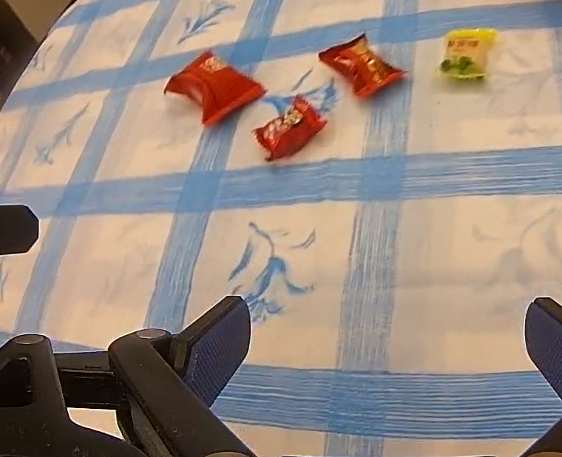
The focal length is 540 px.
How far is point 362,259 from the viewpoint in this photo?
0.27 meters

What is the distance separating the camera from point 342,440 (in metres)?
0.23

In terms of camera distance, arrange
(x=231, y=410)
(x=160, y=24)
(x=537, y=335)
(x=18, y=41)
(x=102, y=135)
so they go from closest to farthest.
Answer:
(x=537, y=335), (x=231, y=410), (x=102, y=135), (x=160, y=24), (x=18, y=41)

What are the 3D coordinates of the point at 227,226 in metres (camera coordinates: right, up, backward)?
(-0.030, 0.001, -0.309)

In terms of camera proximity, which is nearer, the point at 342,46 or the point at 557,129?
the point at 557,129

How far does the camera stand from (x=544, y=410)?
19.6 centimetres

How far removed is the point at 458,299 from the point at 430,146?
3.53 inches

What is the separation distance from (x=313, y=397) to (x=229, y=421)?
0.04 m

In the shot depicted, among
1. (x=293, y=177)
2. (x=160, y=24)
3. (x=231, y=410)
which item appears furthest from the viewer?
(x=160, y=24)

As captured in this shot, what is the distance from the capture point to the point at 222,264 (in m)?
0.30

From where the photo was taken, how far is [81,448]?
64mm

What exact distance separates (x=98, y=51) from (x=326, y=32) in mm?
237

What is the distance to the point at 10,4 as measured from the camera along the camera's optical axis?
6.225 feet

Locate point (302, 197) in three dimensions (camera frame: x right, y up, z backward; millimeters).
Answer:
(12, 17, -299)

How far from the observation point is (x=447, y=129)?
0.931 feet

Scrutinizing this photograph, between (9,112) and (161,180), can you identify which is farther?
(9,112)

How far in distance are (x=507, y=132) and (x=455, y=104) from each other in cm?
3.7

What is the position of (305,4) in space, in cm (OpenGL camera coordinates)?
(1.5, 16.7, -39.2)

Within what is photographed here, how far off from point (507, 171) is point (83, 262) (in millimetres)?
260

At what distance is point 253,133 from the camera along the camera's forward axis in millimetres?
340

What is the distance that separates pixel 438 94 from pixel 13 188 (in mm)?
341

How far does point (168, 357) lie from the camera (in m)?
0.10
